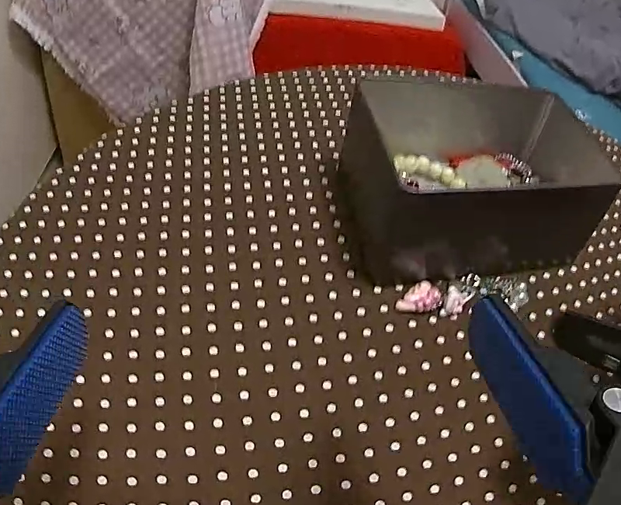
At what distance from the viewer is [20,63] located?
88.0 cm

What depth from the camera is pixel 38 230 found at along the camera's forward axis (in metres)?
0.235

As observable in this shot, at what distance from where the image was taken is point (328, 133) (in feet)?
1.068

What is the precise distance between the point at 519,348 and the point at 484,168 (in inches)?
9.18

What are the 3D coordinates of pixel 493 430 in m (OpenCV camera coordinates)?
(0.084, 0.084, 0.200)

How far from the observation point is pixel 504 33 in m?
1.237

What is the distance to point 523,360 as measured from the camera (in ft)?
0.297

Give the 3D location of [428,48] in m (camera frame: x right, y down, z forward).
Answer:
(0.379, -0.620, 1.365)

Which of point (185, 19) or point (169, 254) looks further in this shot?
point (185, 19)

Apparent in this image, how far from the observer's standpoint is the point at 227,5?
0.817 meters

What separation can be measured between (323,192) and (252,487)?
0.175 meters

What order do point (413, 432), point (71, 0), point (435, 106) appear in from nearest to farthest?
1. point (413, 432)
2. point (435, 106)
3. point (71, 0)

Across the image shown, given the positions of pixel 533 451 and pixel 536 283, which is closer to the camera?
pixel 533 451

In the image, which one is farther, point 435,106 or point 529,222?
point 435,106

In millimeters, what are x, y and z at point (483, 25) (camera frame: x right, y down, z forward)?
(559, -689, 1318)

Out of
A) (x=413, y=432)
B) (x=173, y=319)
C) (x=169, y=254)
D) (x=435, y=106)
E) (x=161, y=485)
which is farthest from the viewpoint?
(x=435, y=106)

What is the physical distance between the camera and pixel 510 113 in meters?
0.288

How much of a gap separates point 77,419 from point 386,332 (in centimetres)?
14.7

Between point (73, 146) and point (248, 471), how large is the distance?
119.1 cm

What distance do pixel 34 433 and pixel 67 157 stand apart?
1283 mm

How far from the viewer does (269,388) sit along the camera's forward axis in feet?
0.667

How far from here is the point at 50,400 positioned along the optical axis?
9.2cm

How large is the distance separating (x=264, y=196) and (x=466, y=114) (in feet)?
0.449
